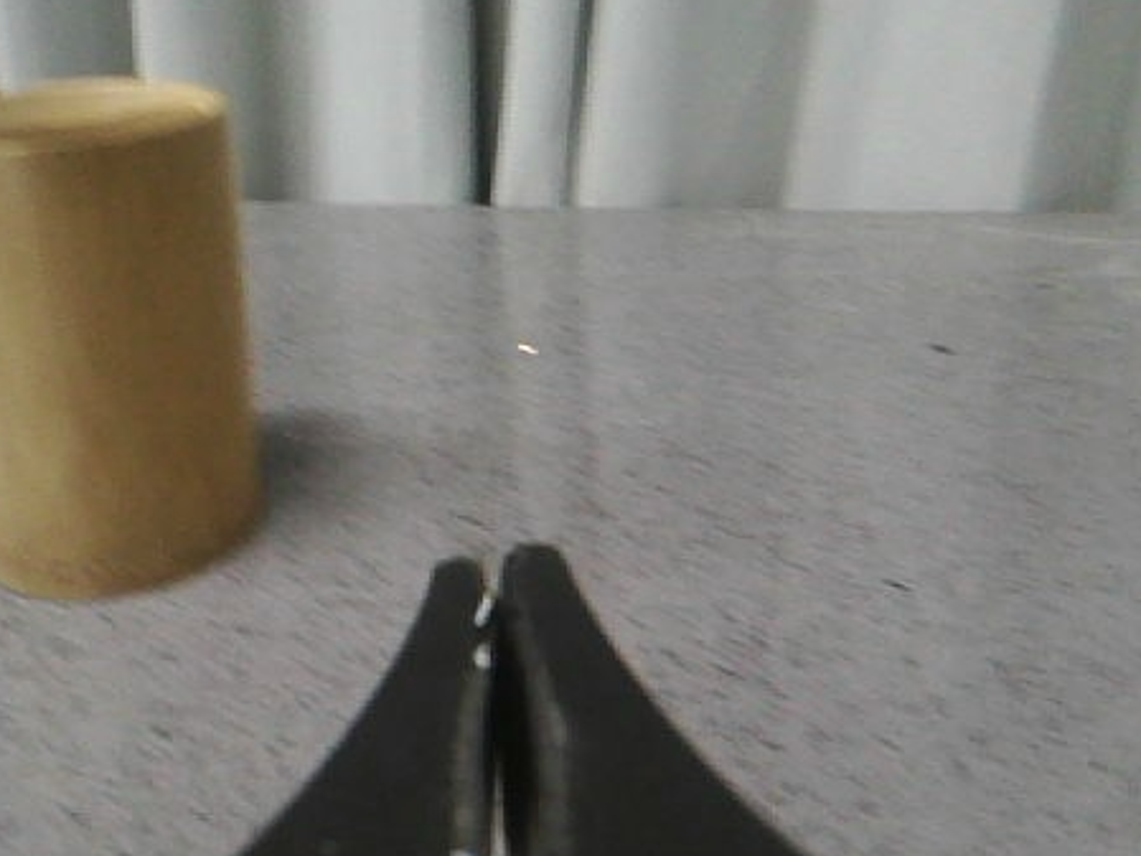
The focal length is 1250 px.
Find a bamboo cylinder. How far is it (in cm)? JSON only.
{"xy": [77, 214], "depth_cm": 29.8}
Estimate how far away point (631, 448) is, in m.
0.42
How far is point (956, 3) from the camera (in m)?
0.63
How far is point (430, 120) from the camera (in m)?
0.68
